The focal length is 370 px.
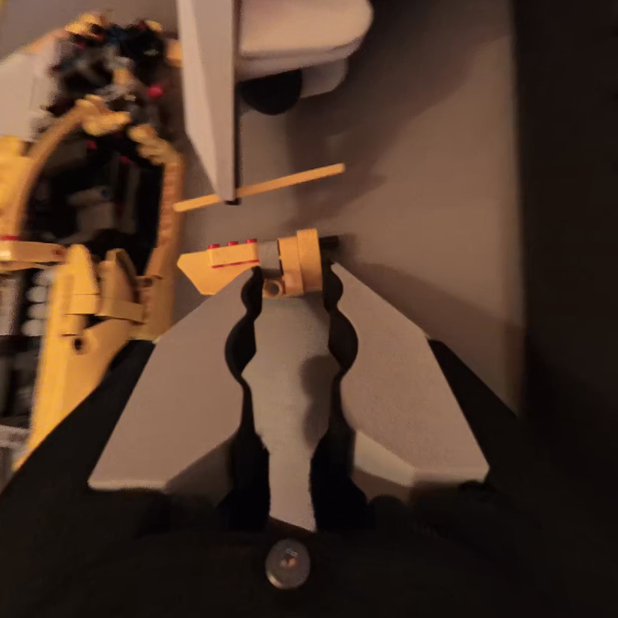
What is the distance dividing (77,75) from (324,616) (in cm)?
28.3

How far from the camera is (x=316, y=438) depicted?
149mm

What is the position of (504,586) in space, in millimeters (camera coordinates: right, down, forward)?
(25, 35, 49)

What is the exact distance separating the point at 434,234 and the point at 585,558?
10.9 centimetres

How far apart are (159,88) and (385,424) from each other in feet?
0.683

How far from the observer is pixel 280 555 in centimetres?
5.2

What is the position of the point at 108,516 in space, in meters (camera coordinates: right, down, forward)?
(-0.031, 0.032, 0.058)

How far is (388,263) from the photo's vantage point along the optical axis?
149 millimetres

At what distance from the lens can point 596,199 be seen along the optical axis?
108 millimetres

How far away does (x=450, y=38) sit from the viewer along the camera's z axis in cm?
15.3

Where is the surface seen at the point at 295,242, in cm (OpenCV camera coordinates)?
(-0.5, -2.5, 14.0)

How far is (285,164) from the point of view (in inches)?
6.92

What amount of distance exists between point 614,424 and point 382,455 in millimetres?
71

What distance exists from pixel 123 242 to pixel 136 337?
5.4 centimetres

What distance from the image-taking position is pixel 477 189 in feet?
0.457

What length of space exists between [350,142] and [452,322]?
3.52 inches

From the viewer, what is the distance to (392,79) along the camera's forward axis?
0.160 metres

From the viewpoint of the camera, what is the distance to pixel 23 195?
0.146 meters
